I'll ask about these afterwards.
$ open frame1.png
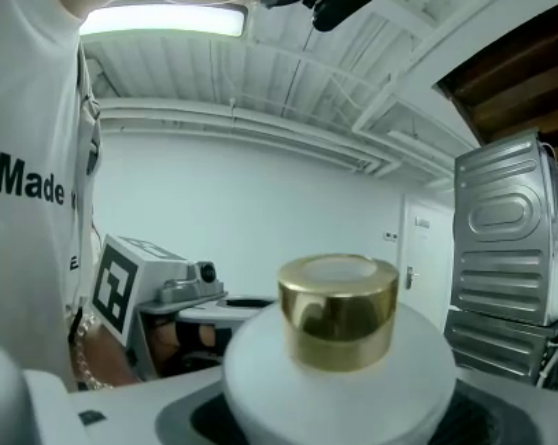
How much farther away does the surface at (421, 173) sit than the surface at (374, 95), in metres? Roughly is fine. From the viewpoint, the surface at (421, 173) is farther than the surface at (374, 95) by approximately 0.7 m.
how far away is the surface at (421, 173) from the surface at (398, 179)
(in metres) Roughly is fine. Going straight from the surface at (398, 179) to the surface at (421, 173) covers 0.4 m.
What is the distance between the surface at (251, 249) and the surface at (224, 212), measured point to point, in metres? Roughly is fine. The segment joining the surface at (251, 249) and the surface at (224, 212) has a length of 0.4 m.
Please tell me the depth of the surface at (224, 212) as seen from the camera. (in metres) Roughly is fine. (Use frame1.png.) The range from the camera to the surface at (224, 212) is 2.1 m.
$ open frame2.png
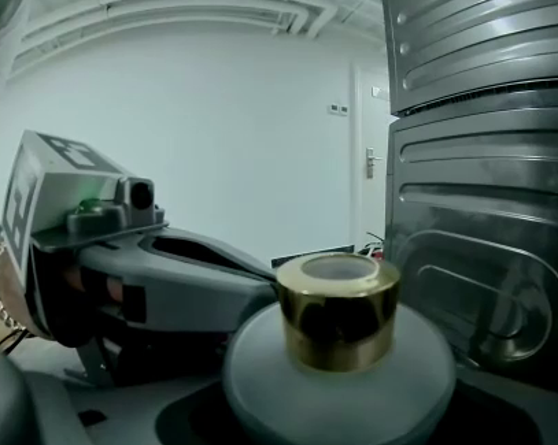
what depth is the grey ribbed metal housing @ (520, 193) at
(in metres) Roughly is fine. From the viewpoint of this photo, the grey ribbed metal housing @ (520, 193) is 0.2 m away.
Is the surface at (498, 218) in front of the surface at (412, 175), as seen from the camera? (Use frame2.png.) yep
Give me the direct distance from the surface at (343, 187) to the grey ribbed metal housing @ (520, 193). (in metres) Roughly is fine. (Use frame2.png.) distance from the surface at (343, 187) to the grey ribbed metal housing @ (520, 193) is roughly 1.8 m
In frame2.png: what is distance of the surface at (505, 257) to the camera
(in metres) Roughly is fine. The camera sees the surface at (505, 257) at a depth of 0.2 m.
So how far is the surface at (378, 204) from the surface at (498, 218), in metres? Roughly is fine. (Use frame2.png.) As the crow flies, the surface at (378, 204) to the surface at (498, 218) is 2.0 m.
